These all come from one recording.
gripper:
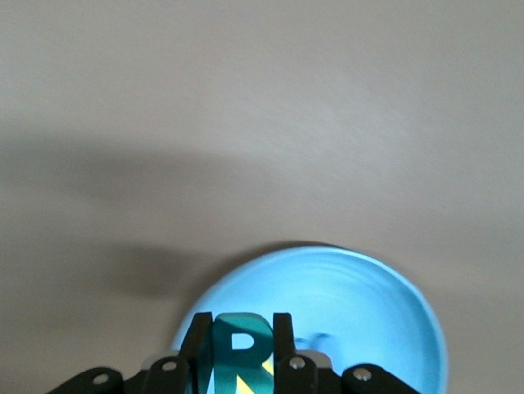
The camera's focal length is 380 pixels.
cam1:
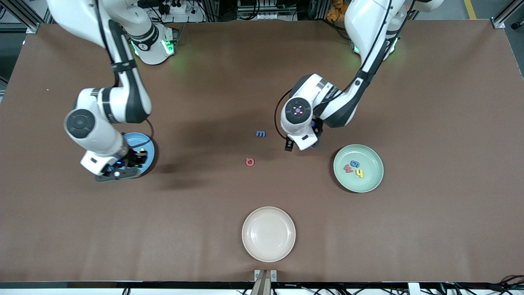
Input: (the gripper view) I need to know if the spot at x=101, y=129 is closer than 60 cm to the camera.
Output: Yes
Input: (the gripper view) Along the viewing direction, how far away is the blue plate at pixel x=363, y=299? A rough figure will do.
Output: 28 cm
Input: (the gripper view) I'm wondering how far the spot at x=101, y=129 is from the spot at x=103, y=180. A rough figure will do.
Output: 3 cm
